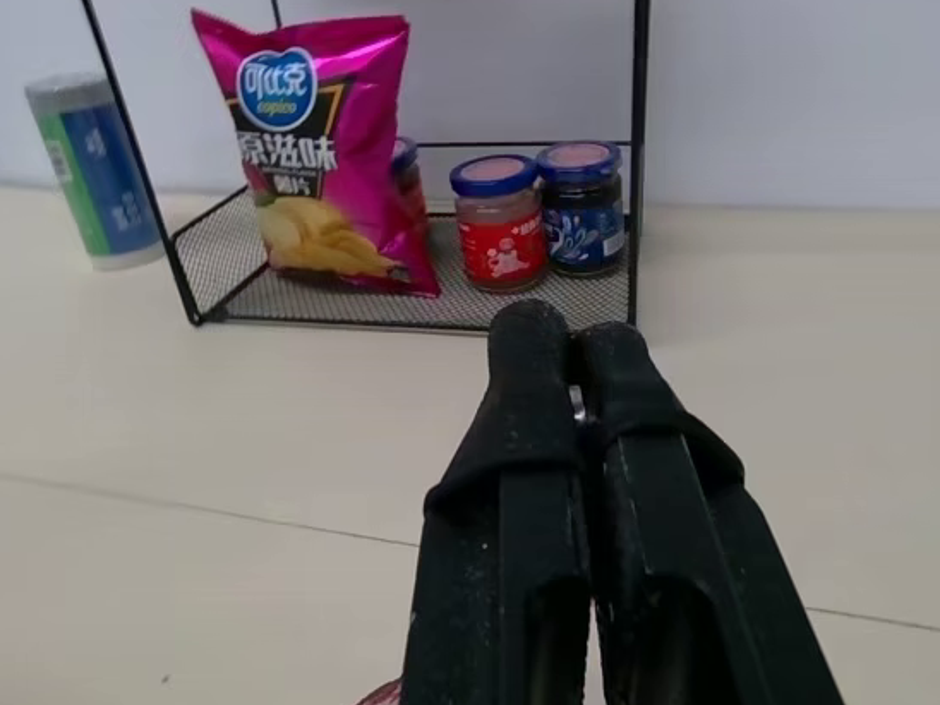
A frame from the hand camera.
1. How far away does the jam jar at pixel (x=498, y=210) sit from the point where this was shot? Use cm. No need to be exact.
Close to 43 cm.
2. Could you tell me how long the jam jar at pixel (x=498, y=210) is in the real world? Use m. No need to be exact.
Approximately 0.09 m.
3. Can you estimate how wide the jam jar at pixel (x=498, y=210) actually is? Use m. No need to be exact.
I'd estimate 0.05 m.
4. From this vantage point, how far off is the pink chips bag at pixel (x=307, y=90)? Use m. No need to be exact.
0.39 m.
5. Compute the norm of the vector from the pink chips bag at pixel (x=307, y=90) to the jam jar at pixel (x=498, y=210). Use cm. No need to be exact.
I'd say 13 cm.
